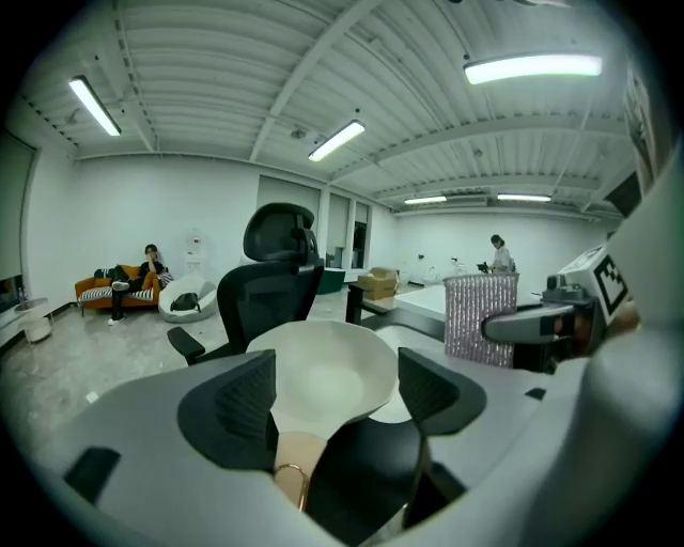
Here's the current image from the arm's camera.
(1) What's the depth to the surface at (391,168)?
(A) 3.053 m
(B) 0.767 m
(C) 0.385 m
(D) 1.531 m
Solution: (A)
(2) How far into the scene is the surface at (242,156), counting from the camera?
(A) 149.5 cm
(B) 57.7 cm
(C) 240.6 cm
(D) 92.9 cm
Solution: (C)
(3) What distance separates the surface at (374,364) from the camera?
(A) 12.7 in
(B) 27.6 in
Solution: (A)
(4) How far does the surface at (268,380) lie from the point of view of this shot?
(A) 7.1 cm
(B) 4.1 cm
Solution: (A)
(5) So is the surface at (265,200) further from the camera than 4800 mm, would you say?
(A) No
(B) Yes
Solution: (A)
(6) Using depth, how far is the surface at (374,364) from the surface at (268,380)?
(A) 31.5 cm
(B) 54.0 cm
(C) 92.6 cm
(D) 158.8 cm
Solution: (A)
